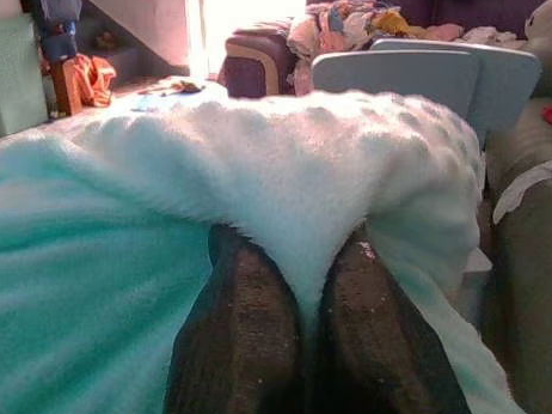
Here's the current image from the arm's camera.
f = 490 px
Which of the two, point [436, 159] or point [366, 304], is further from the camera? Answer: The more distant is point [436, 159].
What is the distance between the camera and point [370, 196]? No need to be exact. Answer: About 8 cm.
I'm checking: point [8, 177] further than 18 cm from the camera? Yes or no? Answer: no
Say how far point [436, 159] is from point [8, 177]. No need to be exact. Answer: Straight line: 10 cm.
